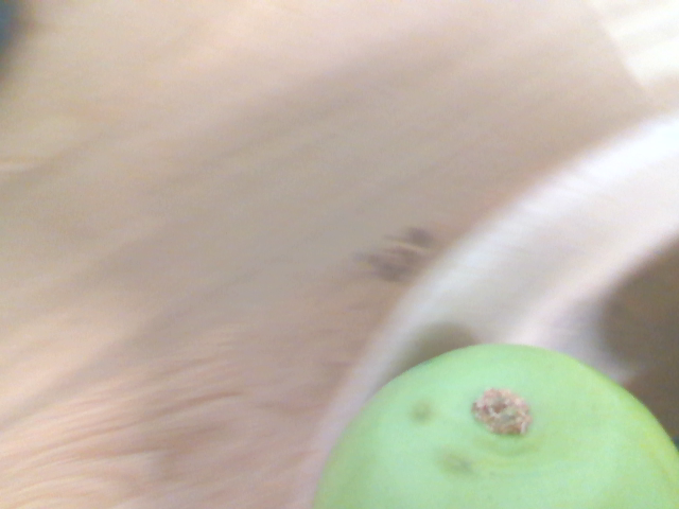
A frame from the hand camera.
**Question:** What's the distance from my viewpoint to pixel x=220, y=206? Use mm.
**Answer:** Its depth is about 274 mm.

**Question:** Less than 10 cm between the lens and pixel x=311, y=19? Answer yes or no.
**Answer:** no

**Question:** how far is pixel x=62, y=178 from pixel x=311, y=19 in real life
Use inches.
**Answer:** About 5.1 in, straight-line.

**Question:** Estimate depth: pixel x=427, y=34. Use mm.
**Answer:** Estimated at 260 mm.

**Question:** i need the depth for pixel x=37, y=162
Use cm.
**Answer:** About 28.6 cm from the camera.

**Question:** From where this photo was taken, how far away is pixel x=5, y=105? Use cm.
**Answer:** Close to 28.8 cm.

